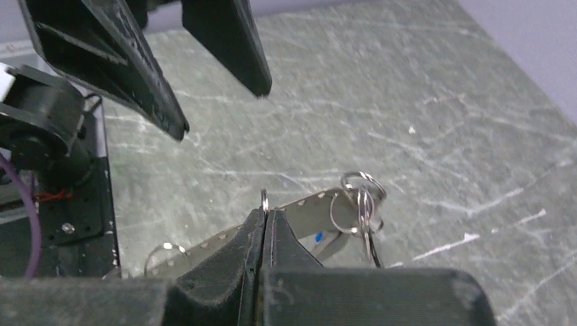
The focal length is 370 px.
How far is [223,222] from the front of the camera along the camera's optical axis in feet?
1.496

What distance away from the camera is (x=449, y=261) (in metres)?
0.449

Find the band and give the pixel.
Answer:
[312, 205]

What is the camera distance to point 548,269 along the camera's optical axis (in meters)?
0.452

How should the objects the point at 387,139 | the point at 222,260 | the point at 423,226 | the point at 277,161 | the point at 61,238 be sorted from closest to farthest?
the point at 222,260, the point at 61,238, the point at 423,226, the point at 277,161, the point at 387,139

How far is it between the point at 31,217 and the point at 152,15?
0.420 m

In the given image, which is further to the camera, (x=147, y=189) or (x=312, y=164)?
(x=312, y=164)

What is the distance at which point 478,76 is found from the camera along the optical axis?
2.114ft

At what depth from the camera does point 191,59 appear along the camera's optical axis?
2.016 feet

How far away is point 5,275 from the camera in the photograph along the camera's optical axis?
0.393m

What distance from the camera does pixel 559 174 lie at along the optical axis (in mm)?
536

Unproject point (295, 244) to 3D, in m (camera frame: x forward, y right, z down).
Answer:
(0.103, 0.002, 0.023)

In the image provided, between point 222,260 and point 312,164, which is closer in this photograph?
point 222,260

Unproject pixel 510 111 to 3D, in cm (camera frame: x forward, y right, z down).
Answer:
(60.1, 36.0, -8.3)

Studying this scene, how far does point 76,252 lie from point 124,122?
7.81 inches

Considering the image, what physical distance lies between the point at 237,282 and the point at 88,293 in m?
0.046

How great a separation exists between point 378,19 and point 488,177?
37.0cm

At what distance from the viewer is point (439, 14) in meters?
0.740
